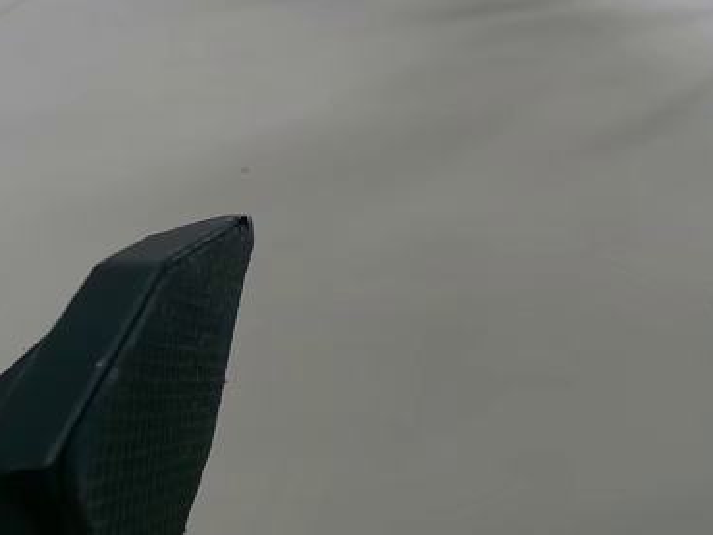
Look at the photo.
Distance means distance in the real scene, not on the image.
measured distance the point at [592, 58] to the point at [486, 35] = 5.2 cm.
est. distance the point at [128, 432] to the point at [515, 91] = 27.6 cm.
farther one between the point at [413, 85] and the point at [128, 432] = The point at [413, 85].
